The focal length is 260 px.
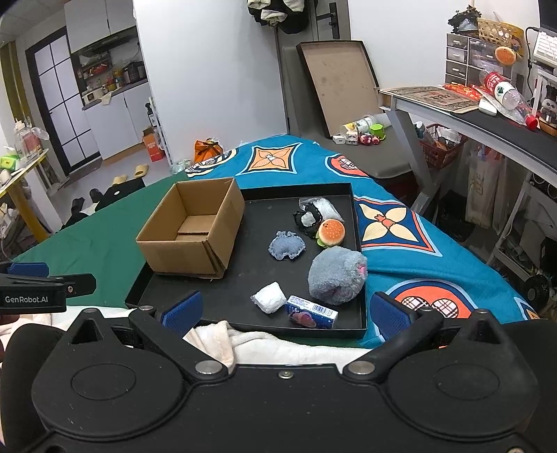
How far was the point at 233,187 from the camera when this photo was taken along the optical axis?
488mm

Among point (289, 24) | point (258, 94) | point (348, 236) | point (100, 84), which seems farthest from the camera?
point (100, 84)

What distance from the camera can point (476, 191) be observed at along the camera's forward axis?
59.0 cm

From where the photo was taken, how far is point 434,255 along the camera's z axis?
40.4 cm

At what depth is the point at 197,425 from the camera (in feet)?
0.122

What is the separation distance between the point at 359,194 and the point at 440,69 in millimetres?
599

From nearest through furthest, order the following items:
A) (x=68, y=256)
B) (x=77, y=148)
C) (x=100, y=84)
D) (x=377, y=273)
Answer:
(x=377, y=273) → (x=68, y=256) → (x=100, y=84) → (x=77, y=148)

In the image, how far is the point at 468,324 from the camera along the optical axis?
0.228 ft

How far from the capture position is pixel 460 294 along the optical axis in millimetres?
338

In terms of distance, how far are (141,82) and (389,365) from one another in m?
2.901

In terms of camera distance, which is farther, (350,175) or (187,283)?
(350,175)

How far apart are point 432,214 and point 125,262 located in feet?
3.019

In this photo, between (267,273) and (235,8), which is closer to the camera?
(267,273)

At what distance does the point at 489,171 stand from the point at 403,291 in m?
0.475

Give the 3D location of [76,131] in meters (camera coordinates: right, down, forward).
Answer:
(-2.513, -1.173, 2.186)

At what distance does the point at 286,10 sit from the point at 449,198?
117.2cm

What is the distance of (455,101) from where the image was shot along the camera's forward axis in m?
0.425

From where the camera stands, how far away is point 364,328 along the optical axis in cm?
31.7

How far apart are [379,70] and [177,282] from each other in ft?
3.522

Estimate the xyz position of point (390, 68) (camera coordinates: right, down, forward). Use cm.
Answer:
(42.1, -65.3, 84.1)

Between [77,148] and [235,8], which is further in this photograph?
[77,148]

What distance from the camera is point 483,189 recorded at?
566mm

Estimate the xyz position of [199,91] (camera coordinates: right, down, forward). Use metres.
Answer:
(-0.546, -0.880, 1.418)
